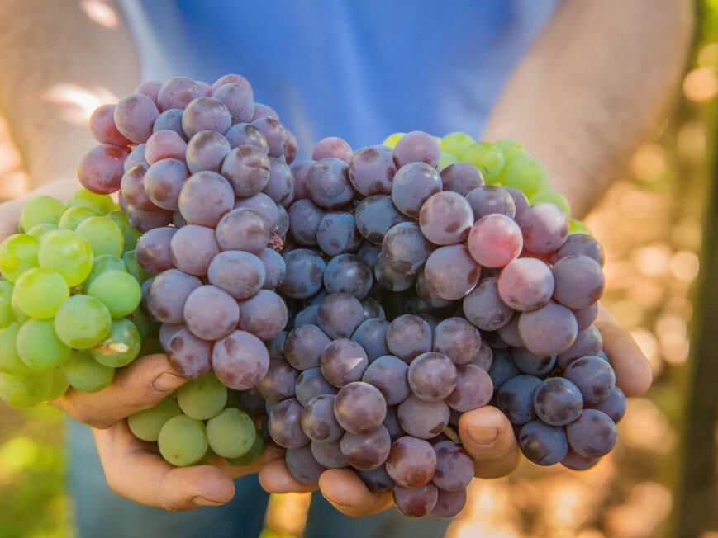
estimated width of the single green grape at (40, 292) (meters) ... 0.021
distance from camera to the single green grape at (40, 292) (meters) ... 0.392
